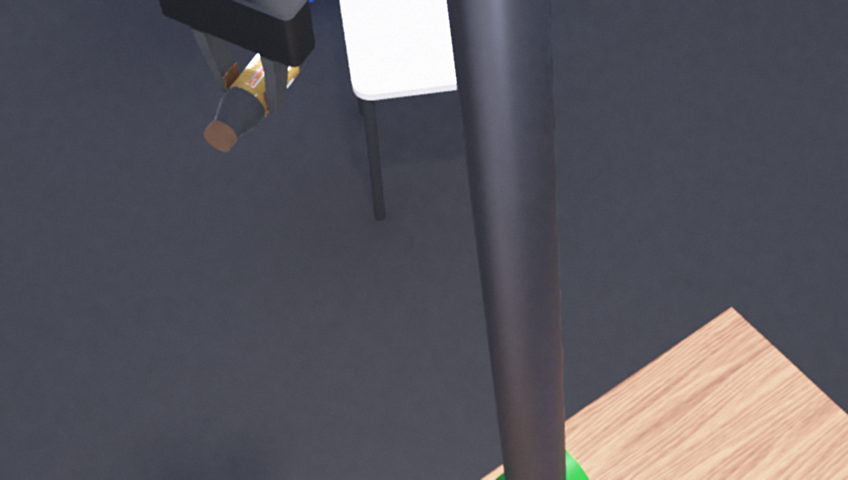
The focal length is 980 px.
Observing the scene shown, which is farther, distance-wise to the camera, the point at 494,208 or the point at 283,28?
the point at 283,28

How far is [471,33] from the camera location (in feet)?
1.72

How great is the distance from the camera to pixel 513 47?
0.53 metres

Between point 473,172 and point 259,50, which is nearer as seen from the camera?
point 473,172

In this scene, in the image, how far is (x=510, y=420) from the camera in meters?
0.80

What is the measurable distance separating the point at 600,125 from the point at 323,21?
2.984 ft

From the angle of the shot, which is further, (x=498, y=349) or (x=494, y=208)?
(x=498, y=349)

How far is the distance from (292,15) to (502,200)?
0.31 meters

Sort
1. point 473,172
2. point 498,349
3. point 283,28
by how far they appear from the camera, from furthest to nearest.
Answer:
1. point 283,28
2. point 498,349
3. point 473,172

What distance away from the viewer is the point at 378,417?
7.119 ft

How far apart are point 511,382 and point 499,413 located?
6.4 cm

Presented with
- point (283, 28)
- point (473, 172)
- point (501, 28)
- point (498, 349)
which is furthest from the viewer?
point (283, 28)

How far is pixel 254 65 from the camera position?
97.2 cm

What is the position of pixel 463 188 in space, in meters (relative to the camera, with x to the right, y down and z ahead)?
(0.103, -0.134, 2.560)

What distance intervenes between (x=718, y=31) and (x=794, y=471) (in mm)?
2056

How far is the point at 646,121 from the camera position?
268.6 centimetres

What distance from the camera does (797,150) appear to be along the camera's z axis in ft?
8.55

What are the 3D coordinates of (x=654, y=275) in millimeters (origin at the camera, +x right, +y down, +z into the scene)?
(559, 86, 2378)

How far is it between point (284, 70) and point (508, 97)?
0.42 m

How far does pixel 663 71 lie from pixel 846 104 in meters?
0.50

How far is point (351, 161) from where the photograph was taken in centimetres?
262.8

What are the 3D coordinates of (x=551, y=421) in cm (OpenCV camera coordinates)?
(10.3, 14.7, 79.5)

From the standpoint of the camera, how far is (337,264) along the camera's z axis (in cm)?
242.4
